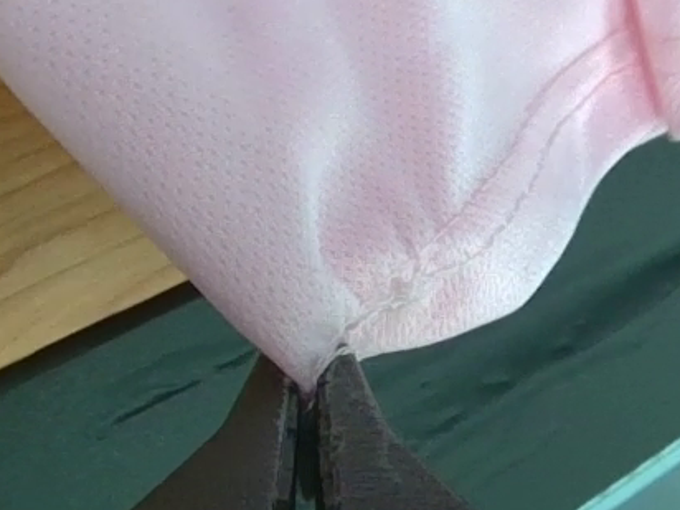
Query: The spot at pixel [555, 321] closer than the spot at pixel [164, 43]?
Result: No
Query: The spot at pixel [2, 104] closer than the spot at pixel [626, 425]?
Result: Yes
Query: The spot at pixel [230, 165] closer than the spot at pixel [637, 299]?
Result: Yes
